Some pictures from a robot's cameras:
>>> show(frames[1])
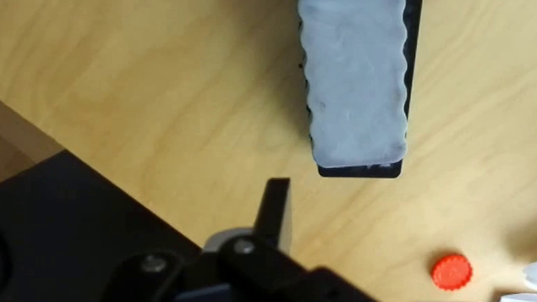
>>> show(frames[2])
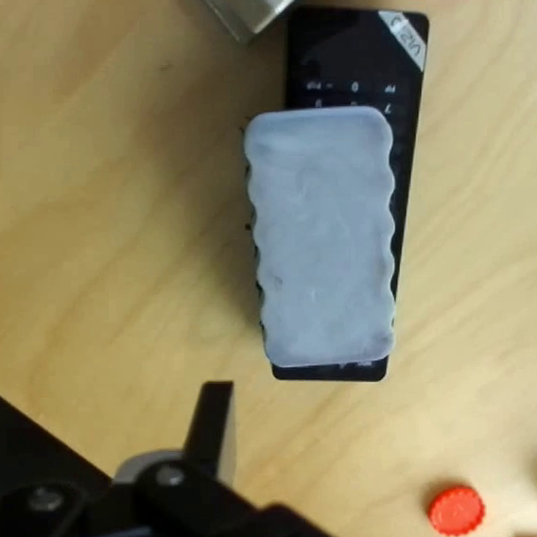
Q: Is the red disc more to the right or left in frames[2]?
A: right
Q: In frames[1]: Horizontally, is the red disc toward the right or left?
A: right
